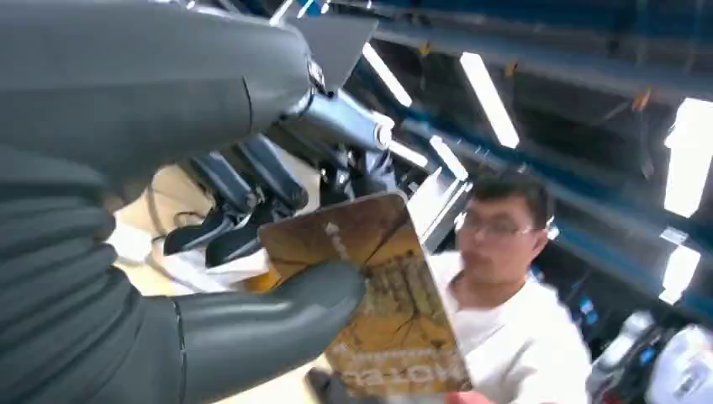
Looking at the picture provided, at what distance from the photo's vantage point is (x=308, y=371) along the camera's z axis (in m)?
0.547

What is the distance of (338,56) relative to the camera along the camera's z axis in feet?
1.985
